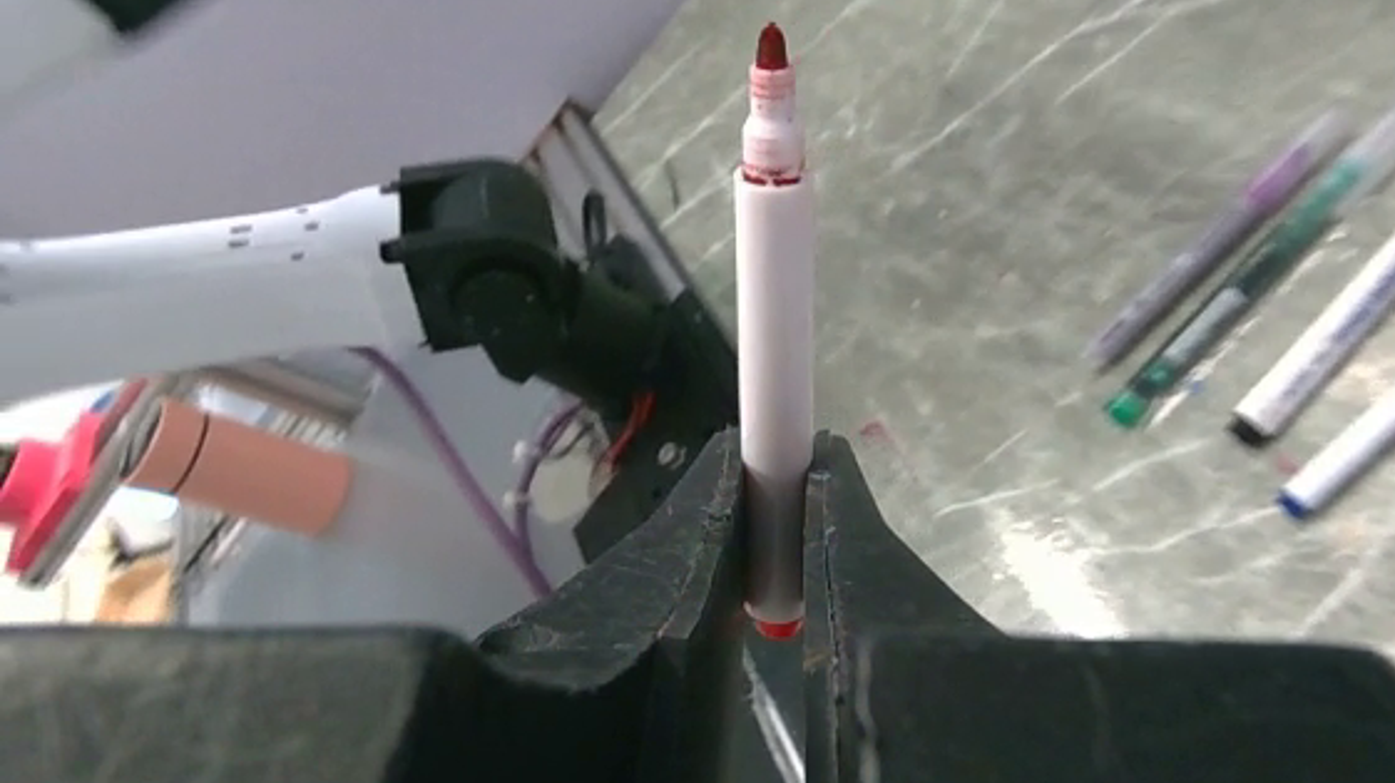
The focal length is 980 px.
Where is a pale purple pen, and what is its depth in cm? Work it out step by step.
Pixel: (1269, 192)
Endpoints: (1091, 361), (1345, 117)
Span in pixels = sqrt((1345 - 1091)^2 + (361 - 117)^2) = 352 px
Actual span: about 11.9 cm
Distance = focal length * actual span / span in pixels = 980 * 11.9 / 352 = 33.1 cm
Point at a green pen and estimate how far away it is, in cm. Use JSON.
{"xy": [1378, 155], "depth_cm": 31.7}
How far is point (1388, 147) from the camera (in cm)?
31.6
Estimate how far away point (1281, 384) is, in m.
0.30
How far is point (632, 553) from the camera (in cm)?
9.6
